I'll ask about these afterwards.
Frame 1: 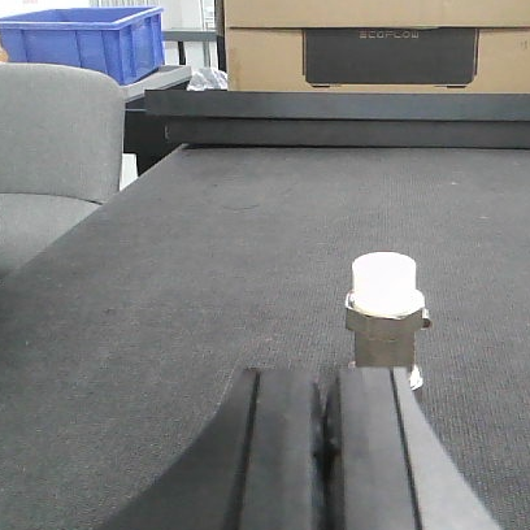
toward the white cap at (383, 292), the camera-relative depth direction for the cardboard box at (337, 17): closer
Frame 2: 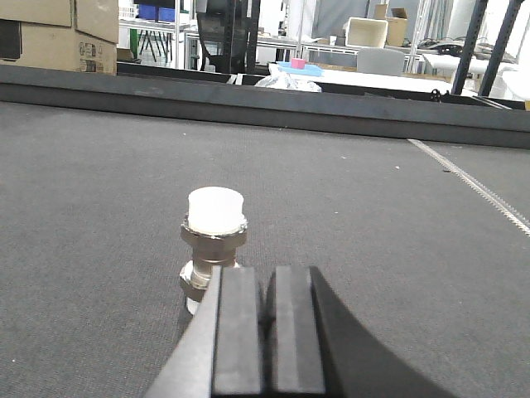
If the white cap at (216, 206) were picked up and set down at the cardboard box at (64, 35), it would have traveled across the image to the left.
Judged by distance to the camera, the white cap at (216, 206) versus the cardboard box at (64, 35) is closer.
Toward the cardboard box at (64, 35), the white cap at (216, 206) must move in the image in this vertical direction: up.
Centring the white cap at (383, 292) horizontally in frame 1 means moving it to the left.
